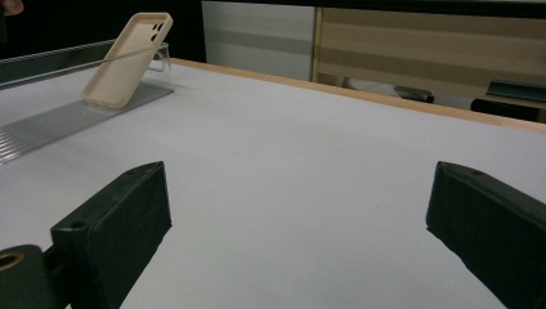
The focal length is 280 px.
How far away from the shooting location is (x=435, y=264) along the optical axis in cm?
18.5

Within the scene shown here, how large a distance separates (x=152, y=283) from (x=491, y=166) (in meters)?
0.318

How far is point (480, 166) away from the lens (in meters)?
0.277

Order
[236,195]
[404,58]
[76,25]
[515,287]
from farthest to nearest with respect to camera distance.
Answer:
[404,58]
[76,25]
[236,195]
[515,287]

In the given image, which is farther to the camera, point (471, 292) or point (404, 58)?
point (404, 58)

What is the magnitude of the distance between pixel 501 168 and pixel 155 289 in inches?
12.72

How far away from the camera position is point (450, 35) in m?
1.171

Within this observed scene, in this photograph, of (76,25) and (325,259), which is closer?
(325,259)

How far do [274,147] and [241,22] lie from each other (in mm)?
1508

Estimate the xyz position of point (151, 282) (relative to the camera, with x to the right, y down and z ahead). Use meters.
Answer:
(-0.076, 0.081, 0.175)

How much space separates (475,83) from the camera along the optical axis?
3.992 ft

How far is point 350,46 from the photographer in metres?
1.402

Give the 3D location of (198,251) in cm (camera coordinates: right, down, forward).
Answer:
(-5.1, 6.8, 19.4)

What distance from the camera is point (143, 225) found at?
0.253 feet

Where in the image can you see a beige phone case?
(128, 59)

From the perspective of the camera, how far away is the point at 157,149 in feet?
1.001

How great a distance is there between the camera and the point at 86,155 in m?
0.296

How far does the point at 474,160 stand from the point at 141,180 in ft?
1.055
